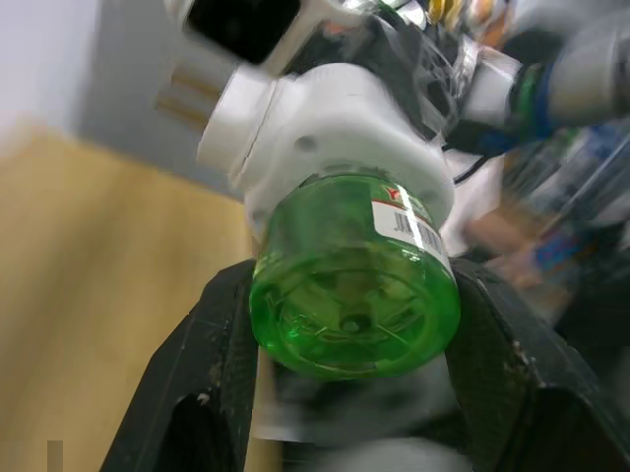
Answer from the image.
Is the distance from the camera to point <364, 255> greater than the distance to point <469, 87>? no
Tell me the distance between the camera and point <327, 72>. Answer in centimeters. Tell me briefly. 11.4 centimetres or so.
distance camera the green liquid bottle near <354, 296>
Answer in centimeters. Tell me briefly. I'd say 7.6 centimetres.
